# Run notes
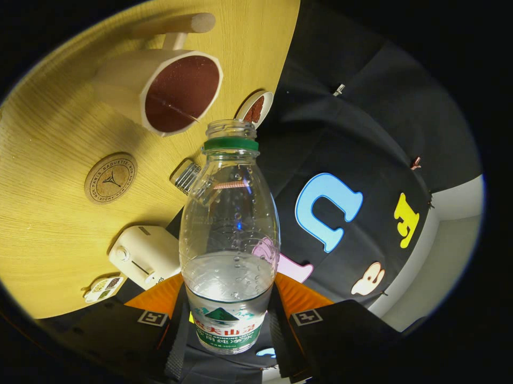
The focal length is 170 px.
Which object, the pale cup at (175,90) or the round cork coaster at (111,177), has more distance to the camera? When the pale cup at (175,90) and the round cork coaster at (111,177) are compared by camera distance, the farther is the round cork coaster.
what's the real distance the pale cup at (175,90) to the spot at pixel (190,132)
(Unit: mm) Measured in 3D, the distance from the pale cup at (175,90) to the spot at pixel (190,132) is 209 mm.
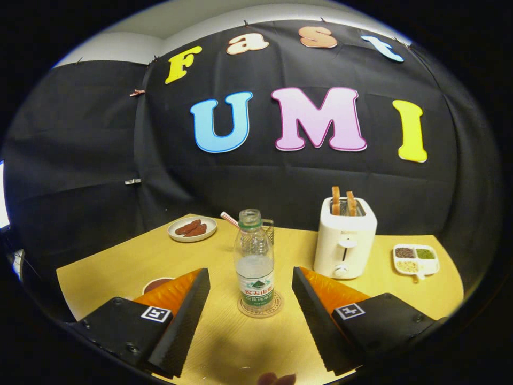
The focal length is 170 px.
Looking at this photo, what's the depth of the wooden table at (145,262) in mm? As far as I can tell, the wooden table at (145,262) is 415 mm from the camera.
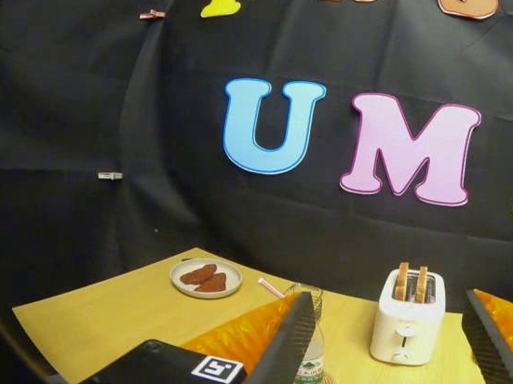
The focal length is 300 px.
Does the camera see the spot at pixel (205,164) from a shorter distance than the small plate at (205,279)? No
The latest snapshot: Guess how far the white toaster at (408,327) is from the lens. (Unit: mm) The white toaster at (408,327) lies at roughly 403 mm from the camera.
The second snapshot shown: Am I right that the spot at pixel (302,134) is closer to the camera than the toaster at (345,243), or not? No
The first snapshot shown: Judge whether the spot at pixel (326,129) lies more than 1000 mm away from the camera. No
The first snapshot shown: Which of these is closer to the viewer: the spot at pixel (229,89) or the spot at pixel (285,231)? When the spot at pixel (229,89) and the spot at pixel (285,231) are compared by distance to the camera, the closer is the spot at pixel (229,89).
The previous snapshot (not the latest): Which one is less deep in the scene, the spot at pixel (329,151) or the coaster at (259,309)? Between the spot at pixel (329,151) and the coaster at (259,309), the one closer to the camera is the coaster at (259,309).
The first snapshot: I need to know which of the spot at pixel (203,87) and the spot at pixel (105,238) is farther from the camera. In terms of distance to the camera, between the spot at pixel (203,87) and the spot at pixel (105,238) the larger belongs to the spot at pixel (105,238).
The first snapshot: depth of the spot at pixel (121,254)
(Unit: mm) Seen from the camera, the spot at pixel (121,254) lies at a depth of 235 mm.
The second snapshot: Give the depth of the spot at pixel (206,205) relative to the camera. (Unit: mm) The depth at the spot at pixel (206,205) is 837 mm.
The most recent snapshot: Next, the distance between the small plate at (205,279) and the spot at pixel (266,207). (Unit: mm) Measured point to point, the small plate at (205,279) and the spot at pixel (266,207) are 297 mm apart.
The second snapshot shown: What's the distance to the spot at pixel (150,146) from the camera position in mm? The z-distance from the camera to the spot at pixel (150,146) is 926 mm.
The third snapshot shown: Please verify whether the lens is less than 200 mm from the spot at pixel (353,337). No
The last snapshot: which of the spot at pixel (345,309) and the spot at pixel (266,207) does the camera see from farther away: Of the pair the spot at pixel (345,309) and the spot at pixel (266,207), the one farther out is the spot at pixel (266,207).
